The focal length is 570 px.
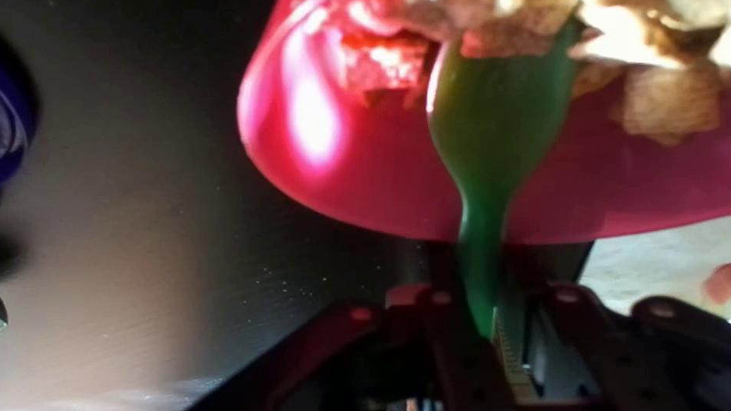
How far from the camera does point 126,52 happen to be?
15.8 cm

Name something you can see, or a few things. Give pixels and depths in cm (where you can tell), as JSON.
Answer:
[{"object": "pink bowl", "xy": [377, 189]}, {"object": "green spoon", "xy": [499, 115], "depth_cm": 12.8}]

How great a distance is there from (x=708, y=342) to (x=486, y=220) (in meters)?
0.053

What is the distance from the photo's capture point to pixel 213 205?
0.717 feet

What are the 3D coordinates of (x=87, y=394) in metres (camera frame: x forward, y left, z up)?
(0.407, 0.198, -0.135)

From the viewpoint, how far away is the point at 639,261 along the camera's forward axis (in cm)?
25.2

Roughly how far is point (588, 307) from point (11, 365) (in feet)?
1.200

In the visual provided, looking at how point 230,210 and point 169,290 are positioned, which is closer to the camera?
point 230,210

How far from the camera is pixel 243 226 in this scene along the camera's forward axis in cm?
23.1

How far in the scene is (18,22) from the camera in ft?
0.491

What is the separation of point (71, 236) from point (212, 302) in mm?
77

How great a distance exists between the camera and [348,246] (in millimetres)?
245

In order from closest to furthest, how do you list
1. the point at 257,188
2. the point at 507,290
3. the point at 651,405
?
the point at 651,405 → the point at 507,290 → the point at 257,188

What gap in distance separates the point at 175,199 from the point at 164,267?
57 millimetres

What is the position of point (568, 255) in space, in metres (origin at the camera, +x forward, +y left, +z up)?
(0.250, -0.090, -0.022)

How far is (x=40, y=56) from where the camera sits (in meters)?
0.159

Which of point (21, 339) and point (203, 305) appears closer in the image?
point (203, 305)

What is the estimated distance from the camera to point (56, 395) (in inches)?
16.12
